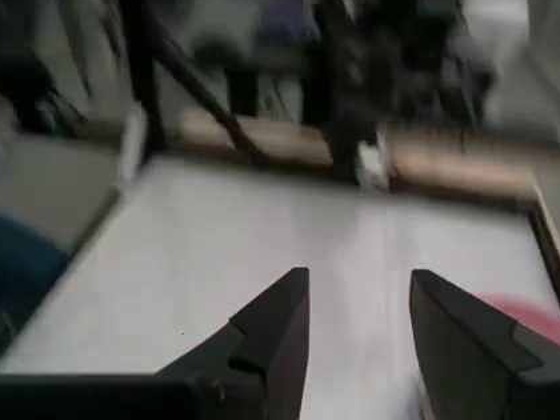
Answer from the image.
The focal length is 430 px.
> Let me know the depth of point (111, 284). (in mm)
660
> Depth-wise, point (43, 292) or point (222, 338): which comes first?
point (222, 338)
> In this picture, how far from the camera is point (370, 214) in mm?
807
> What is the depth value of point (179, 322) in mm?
611
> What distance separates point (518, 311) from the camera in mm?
410
